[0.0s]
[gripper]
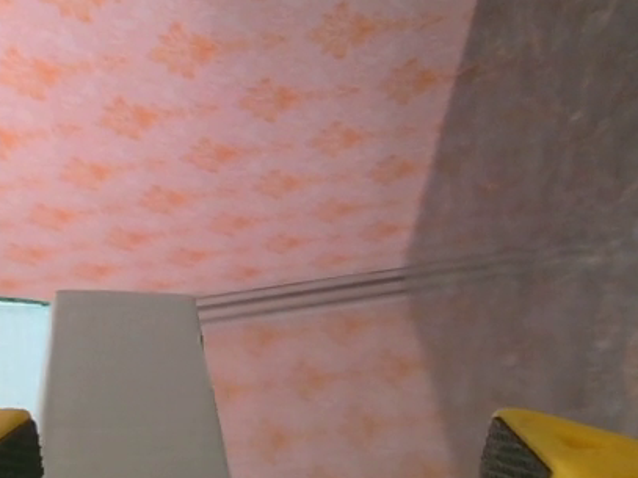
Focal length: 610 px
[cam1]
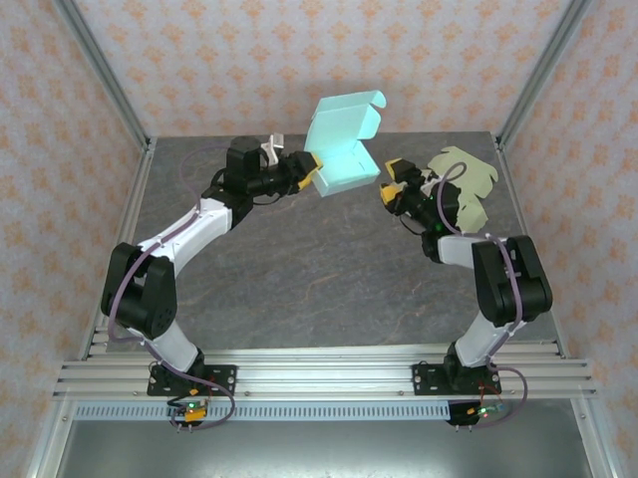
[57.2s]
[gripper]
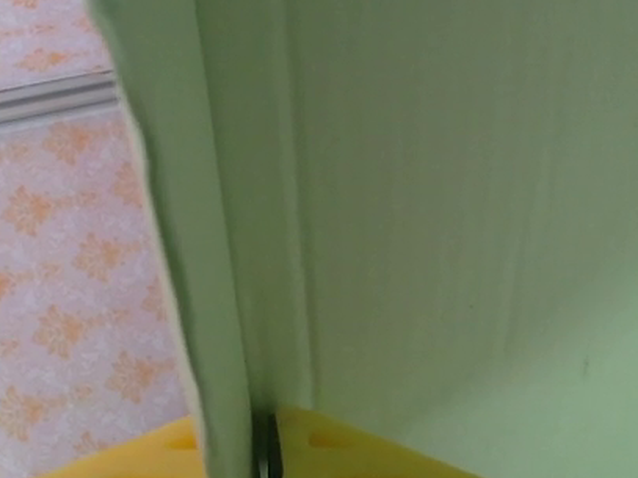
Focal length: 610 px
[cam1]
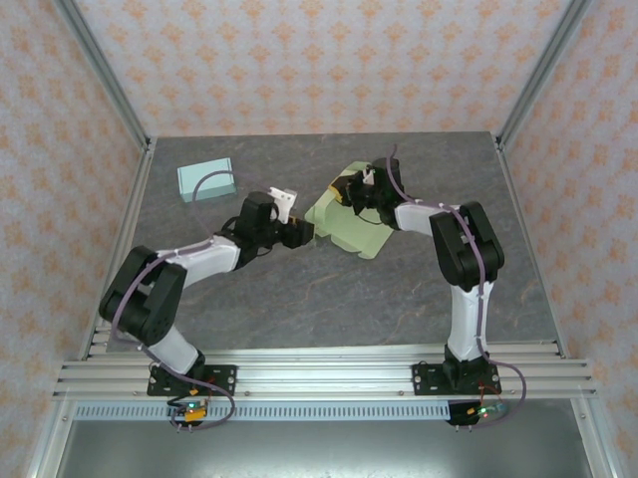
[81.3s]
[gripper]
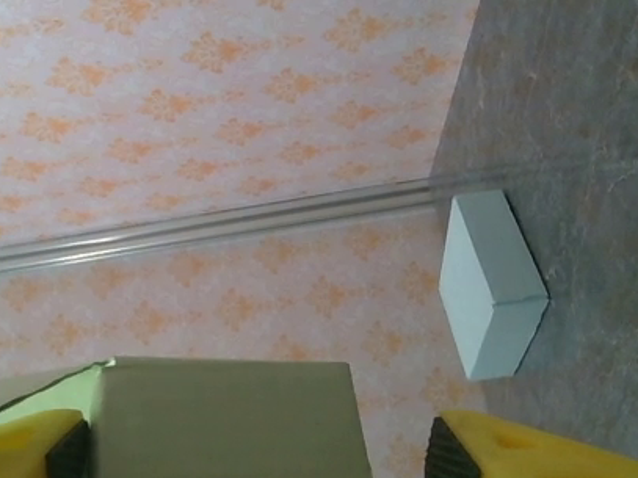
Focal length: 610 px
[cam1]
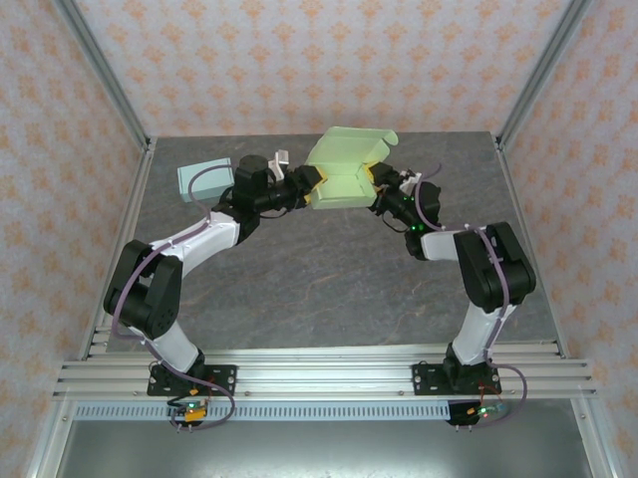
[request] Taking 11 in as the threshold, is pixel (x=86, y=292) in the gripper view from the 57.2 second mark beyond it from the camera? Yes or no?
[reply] Yes.
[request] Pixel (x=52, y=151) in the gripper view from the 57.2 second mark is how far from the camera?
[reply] 26.9 in.
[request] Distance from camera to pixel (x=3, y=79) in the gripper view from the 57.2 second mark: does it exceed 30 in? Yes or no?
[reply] No.
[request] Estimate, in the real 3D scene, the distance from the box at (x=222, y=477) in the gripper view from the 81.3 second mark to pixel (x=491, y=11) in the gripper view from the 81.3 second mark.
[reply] 18.3 in.
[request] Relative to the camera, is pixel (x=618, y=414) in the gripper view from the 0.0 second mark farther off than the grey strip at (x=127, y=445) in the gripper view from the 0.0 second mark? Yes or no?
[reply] Yes.
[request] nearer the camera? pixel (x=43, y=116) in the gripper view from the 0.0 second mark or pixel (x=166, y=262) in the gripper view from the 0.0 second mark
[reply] Pixel (x=43, y=116) in the gripper view from the 0.0 second mark.
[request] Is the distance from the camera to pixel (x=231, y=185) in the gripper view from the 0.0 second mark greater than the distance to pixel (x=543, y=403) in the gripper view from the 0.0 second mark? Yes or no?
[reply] Yes.
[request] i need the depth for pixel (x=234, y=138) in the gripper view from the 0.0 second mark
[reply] 22.4 in.
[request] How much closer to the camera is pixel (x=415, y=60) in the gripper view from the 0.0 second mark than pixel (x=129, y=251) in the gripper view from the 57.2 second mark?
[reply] 7.3 in.
